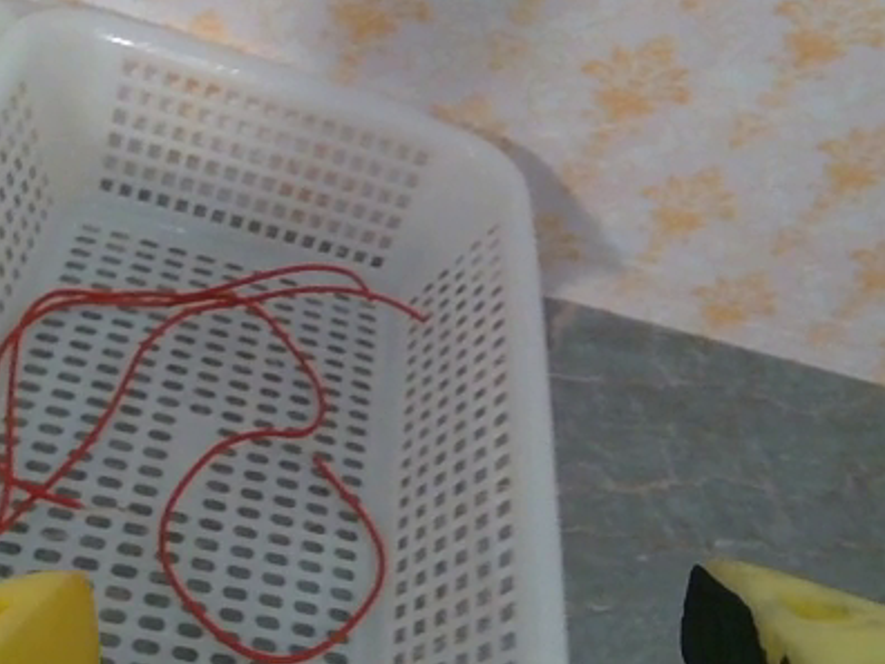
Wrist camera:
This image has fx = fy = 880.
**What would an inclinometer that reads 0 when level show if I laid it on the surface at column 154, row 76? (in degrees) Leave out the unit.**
77

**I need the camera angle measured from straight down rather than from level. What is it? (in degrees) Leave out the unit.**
43

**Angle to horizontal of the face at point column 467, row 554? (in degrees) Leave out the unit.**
76

